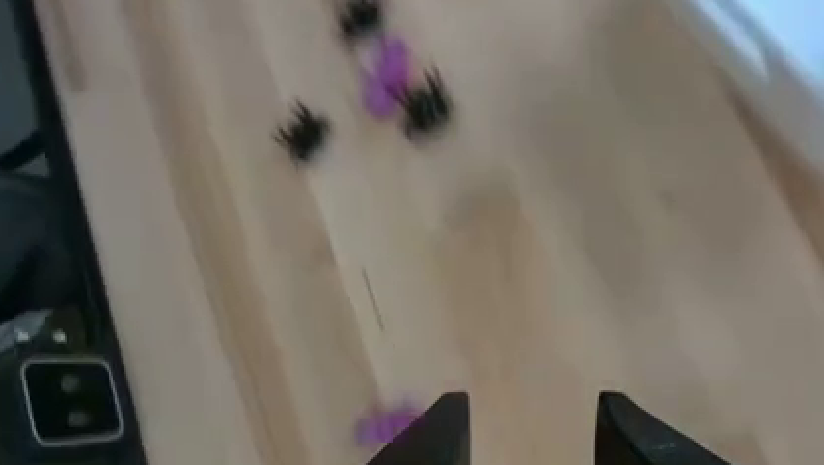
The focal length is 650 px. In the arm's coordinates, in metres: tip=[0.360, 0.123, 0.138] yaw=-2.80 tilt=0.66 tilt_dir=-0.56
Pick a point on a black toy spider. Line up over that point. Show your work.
Black toy spider: at (305, 133)
Spot straight below the gripper: (680, 420)
Error right in the image ≈ -0.163 m
Error up in the image ≈ 0.132 m
Image right, in the arm's axes = (cos(yaw), sin(yaw)) = (cos(-2.80), sin(-2.80)) = (-0.942, -0.335)
Image up, in the arm's axes = (-sin(yaw), cos(yaw)) = (0.335, -0.942)
Move = error right · image right + error up · image up = -0.163 · (-0.942, -0.335) + 0.132 · (0.335, -0.942) = (0.198, -0.070) m
Target = tip + move = (0.360, 0.123) + (0.198, -0.070) = (0.558, 0.053) m
Distance to move = √(0.198² + (-0.070)²) = 0.210 m
Lined up before moving (within 0.02 m)? 0.210 ≥ 0.02, so no
